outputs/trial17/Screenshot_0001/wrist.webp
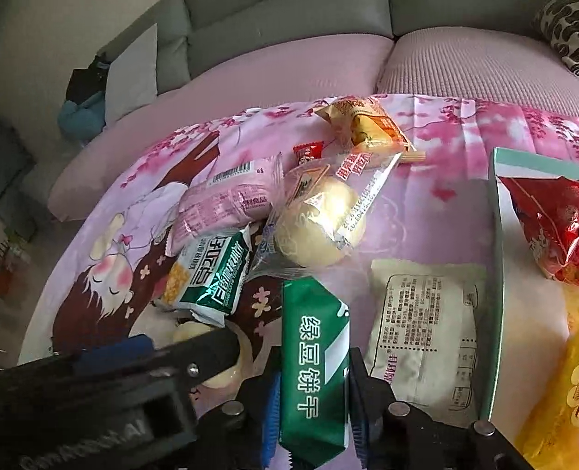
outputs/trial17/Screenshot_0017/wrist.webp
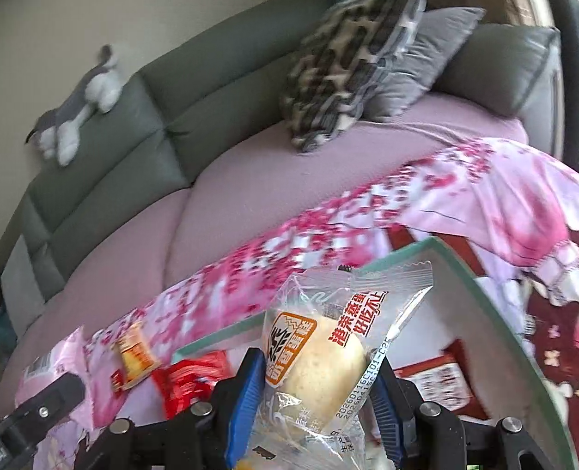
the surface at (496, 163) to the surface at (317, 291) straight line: 34.0 centimeters
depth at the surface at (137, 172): 89.7 centimeters
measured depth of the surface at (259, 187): 51.5 centimeters
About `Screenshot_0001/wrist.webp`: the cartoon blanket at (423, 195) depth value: 17.8 centimeters
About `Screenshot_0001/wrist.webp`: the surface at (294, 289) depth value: 11.3 centimeters
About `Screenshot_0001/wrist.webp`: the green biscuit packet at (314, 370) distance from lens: 9.4 centimeters
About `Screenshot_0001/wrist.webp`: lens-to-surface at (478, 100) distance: 24.3 centimeters
